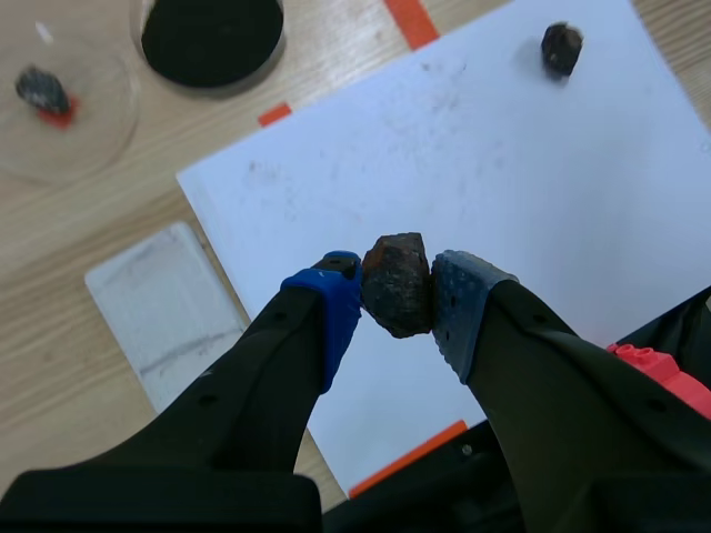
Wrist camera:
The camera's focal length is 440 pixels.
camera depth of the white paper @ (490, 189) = 25.8 cm
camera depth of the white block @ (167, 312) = 22.9 cm
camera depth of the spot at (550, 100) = 26.5 cm
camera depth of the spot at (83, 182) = 24.8 cm
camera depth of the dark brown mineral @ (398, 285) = 13.2 cm
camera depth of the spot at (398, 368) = 24.7 cm
